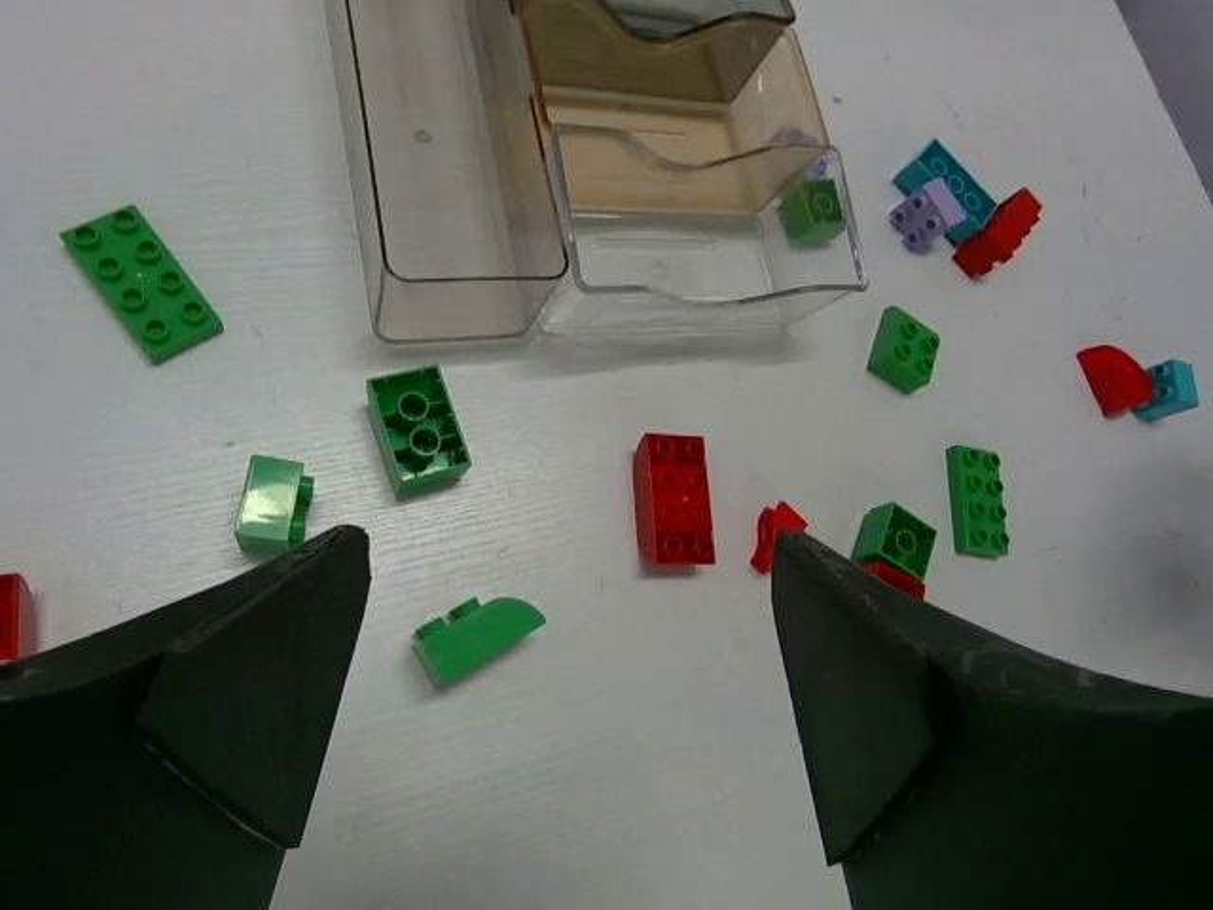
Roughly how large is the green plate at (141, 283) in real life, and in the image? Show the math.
Real size: about 6.6 cm
Edges: (95, 220), (192, 348)
Size in the image = sqrt((192 - 95)^2 + (348 - 220)^2) = 161 px
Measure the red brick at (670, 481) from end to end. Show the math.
Real size: about 6.2 cm
Edges: (667, 435), (677, 566)
Size in the image = sqrt((677 - 667)^2 + (566 - 435)^2) = 131 px
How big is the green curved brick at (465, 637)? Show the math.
Real size: about 4.7 cm
Edges: (422, 664), (525, 601)
Size in the image = sqrt((525 - 422)^2 + (664 - 601)^2) = 121 px
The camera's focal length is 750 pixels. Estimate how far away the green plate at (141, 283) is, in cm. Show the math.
Depth = focal length * real size / size in the image = 750 * 6.6 / 161 = 30.7 cm
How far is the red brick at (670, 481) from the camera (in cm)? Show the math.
Depth = focal length * real size / size in the image = 750 * 6.2 / 131 = 35.5 cm
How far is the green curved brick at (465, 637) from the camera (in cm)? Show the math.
Depth = focal length * real size / size in the image = 750 * 4.7 / 121 = 29.1 cm
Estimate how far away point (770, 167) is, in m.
0.394
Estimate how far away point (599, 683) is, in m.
0.335
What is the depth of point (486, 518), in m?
0.337
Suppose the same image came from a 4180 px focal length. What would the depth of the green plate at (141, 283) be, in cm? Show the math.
Depth = focal length * real size / size in the image = 4180 * 6.6 / 161 = 171.4 cm
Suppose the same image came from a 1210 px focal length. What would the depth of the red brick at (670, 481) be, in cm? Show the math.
Depth = focal length * real size / size in the image = 1210 * 6.2 / 131 = 57.3 cm
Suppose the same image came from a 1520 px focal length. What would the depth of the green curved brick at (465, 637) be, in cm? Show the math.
Depth = focal length * real size / size in the image = 1520 * 4.7 / 121 = 59.0 cm
